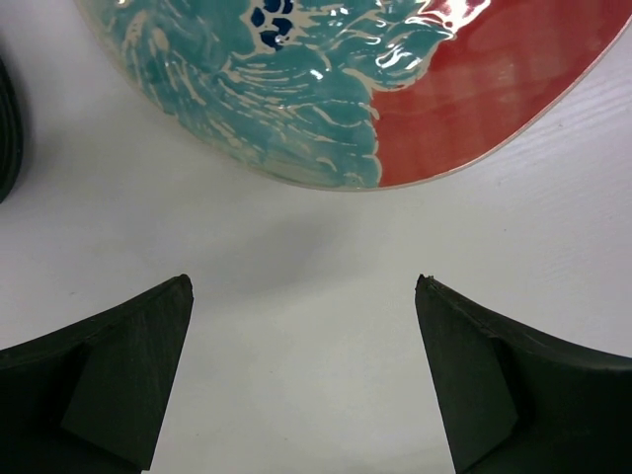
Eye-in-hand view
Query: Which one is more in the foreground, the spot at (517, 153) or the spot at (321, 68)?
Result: the spot at (321, 68)
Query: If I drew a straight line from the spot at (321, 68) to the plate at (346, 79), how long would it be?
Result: 1.2 cm
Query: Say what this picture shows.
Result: A glossy teal and red plate lies on a pale surface, with two dark gripper fingers reaching in from the bottom corners.
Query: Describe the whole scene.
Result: A pale, mostly bare surface fills the view, with a shiny teal and red decorated plate partly cut off at the top. Two dark gripper fingers are spread apart at the bottom left and bottom right. Part of a black object with a curved edge shows at the left side.
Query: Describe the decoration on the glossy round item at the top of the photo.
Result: Teal swirls with cream lines, dark blue spots and a red area
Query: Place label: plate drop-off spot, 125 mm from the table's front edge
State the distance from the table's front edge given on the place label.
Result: The label gives a distance of 125 mm.
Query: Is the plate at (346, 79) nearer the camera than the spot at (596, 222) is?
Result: yep
